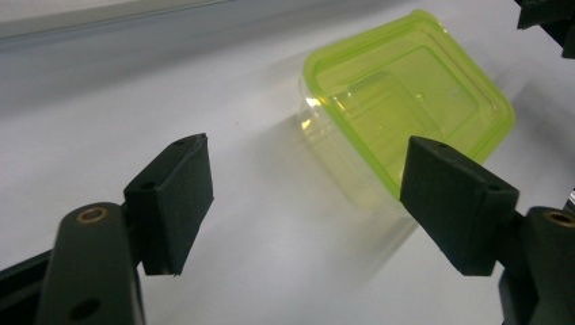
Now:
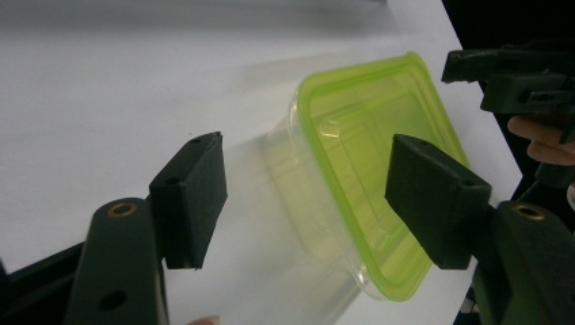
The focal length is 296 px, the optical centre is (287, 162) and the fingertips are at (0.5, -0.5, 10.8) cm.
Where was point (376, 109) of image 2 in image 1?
[389, 68]
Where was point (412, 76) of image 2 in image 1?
[422, 31]
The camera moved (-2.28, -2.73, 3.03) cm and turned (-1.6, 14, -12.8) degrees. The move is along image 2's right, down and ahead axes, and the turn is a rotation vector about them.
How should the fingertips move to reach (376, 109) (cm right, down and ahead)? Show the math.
Same point in image 1: (389, 68)
Lens distortion: small
With the camera's turn undone = (389, 68) rotated by (1.6, -14, 12.8) degrees = (332, 81)
Disparity in x = 332 - 376 = -44 px
Pixels from centre = 332 - 287 = 45 px
Depth = (focal length * move right - pixels from centre * move ahead) / disparity = (296 * (-2.28) - 45 * 3.03) / (-44) = (-674.88 - 136.35) / (-44) = -811.23 / (-44) = 18.4 cm
Right of the camera = (x - centre x) * depth / focal length = (376 - 287) * 18.4 / 296 = 5.5 cm
Down from the camera = (y - centre y) * depth / focal length = (109 - 162) * 18.4 / 296 = -3.3 cm
Offset = (right, down, depth) - fingertips = (5.5, -3.3, 18.4) - (0.5, -0.5, 10.8) = (5.0, -2.8, 7.6) cm
If I closed now, would that point be between the fingertips? no
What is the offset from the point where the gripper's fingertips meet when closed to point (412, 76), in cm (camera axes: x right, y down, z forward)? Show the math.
Same point in image 1: (422, 31)
Lens distortion: small
With the camera's turn undone = (422, 31) rotated by (1.6, -14, 12.8) degrees = (367, 56)
Disparity in x = 367 - 412 = -45 px
Pixels from centre = 367 - 287 = 80 px
Depth = (focal length * move right - pixels from centre * move ahead) / disparity = (296 * (-2.28) - 80 * 3.03) / (-45) = (-674.88 - 242.4) / (-45) = -917.28 / (-45) = 20.4 cm
Right of the camera = (x - centre x) * depth / focal length = (412 - 287) * 20.4 / 296 = 8.6 cm
Down from the camera = (y - centre y) * depth / focal length = (76 - 162) * 20.4 / 296 = -5.9 cm
Offset = (right, down, depth) - fingertips = (8.6, -5.9, 20.4) - (0.5, -0.5, 10.8) = (8.1, -5.4, 9.6) cm
If I closed now, would that point be between the fingertips? no
